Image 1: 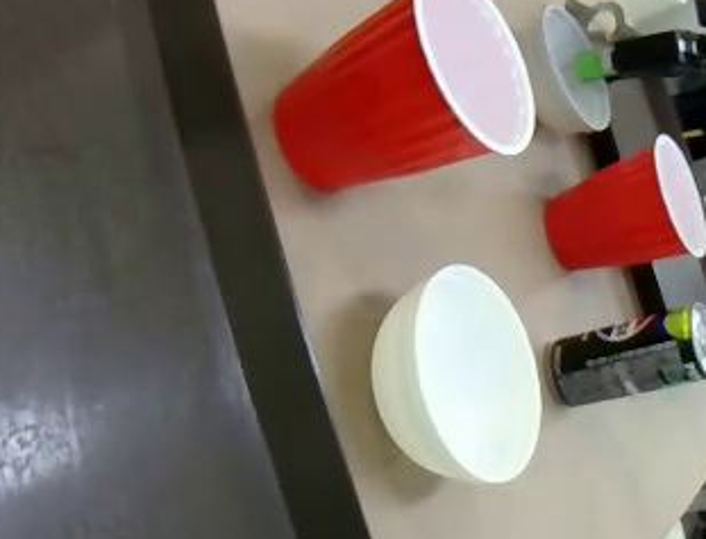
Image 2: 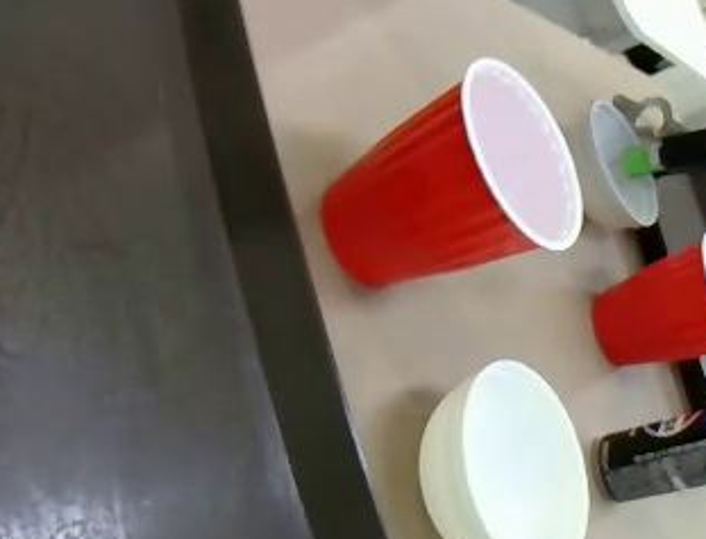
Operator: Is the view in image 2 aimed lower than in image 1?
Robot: No.
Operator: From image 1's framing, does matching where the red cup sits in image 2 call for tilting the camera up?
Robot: Yes.
